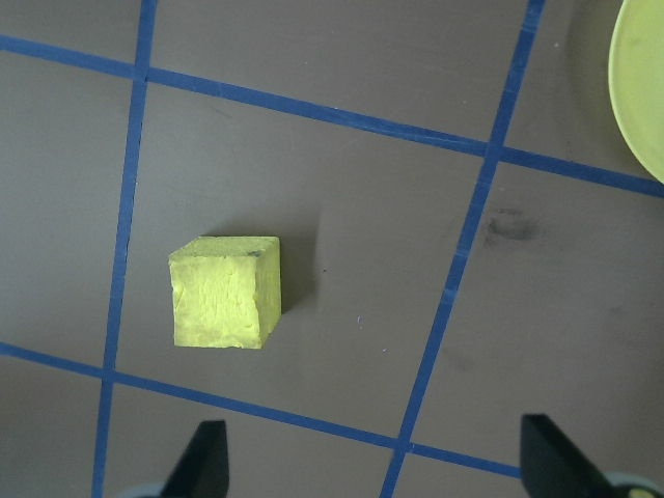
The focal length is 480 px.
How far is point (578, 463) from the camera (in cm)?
11.6
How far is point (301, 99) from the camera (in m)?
0.30
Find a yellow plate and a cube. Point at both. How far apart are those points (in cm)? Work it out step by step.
Yellow plate: at (637, 44), depth: about 27.6 cm
Cube: at (224, 277), depth: about 27.9 cm
Offset in the image plane: about 27.5 cm
Depth offset = 27.9 - 27.6 = 0.3 cm
Total distance = sqrt(offset in the image plane^2 + depth offset^2) = sqrt(27.5^2 + 0.3^2) = 27.5 cm
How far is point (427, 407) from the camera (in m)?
0.36
